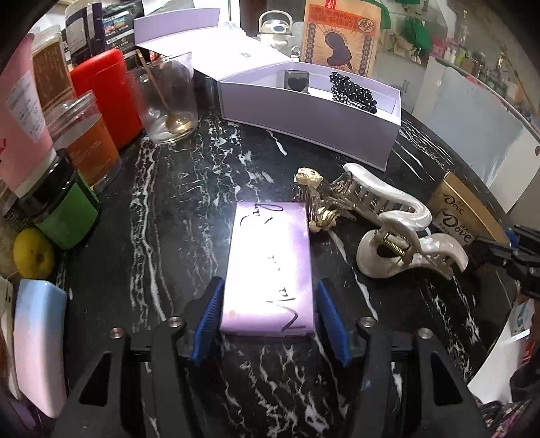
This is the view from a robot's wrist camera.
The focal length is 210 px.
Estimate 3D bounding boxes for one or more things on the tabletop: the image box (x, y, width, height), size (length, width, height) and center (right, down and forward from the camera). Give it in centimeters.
1. white hair claw clip: [333, 163, 135, 116]; [13.2, 5.9, 4.1]; [9.5, 1.6, 12.1] cm

